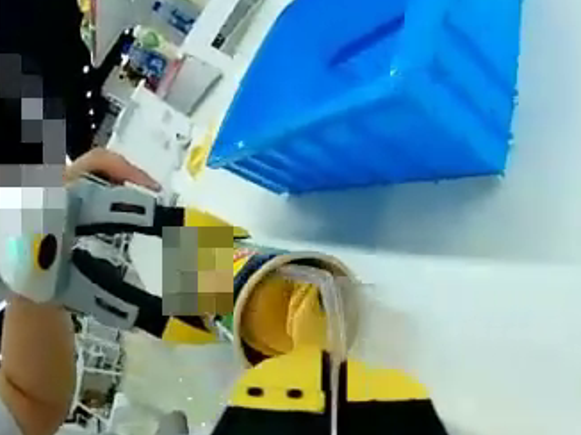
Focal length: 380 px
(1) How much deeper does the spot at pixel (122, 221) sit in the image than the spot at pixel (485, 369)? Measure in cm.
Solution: by 13.2 centimeters
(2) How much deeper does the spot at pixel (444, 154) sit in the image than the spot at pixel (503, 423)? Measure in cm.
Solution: by 4.1 centimeters
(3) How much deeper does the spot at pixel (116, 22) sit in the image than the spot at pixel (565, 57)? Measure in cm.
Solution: by 114.9 centimeters
